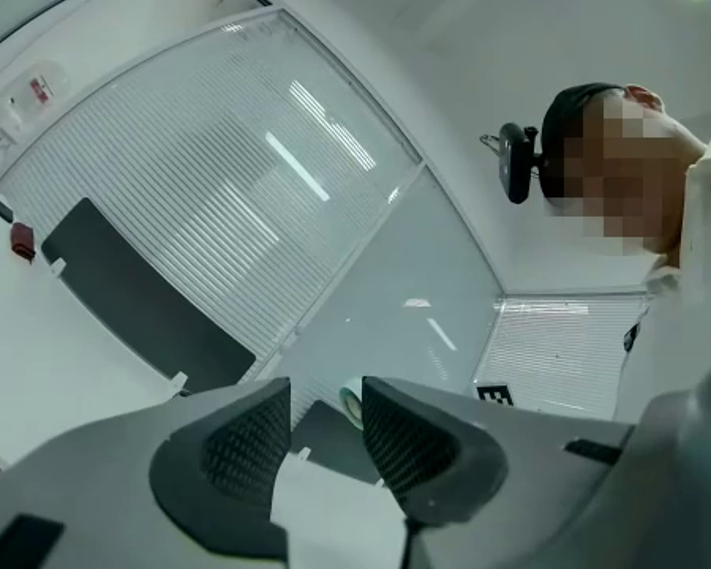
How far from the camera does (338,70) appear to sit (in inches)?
40.56

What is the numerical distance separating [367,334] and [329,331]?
0.20 meters

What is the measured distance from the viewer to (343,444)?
98.4 centimetres

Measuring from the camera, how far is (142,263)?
589mm

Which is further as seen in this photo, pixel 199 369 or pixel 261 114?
pixel 261 114

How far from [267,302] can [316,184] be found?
0.54 metres

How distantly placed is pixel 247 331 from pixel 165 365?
1.018 ft

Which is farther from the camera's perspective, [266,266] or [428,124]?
[428,124]

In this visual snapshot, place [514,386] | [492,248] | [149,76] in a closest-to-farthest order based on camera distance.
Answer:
1. [149,76]
2. [514,386]
3. [492,248]

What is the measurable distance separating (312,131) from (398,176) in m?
0.53

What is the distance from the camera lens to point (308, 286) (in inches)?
37.33

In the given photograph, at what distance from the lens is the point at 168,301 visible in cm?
63.8

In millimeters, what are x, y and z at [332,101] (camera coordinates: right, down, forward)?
(-97, -924, 1009)

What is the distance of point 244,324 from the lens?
810 mm

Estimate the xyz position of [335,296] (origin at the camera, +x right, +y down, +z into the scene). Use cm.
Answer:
(-8.3, 5.1, 101.2)

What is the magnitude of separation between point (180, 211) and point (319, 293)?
619mm

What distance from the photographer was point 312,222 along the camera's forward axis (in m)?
0.95

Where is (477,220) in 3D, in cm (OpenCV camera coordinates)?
(88.6, -44.4, 160.0)

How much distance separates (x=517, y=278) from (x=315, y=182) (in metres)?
1.79

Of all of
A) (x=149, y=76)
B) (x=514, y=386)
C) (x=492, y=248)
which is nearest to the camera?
(x=149, y=76)

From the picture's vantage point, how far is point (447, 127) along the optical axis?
4.860 ft

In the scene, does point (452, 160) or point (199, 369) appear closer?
point (199, 369)

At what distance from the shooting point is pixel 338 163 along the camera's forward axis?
1.02 metres
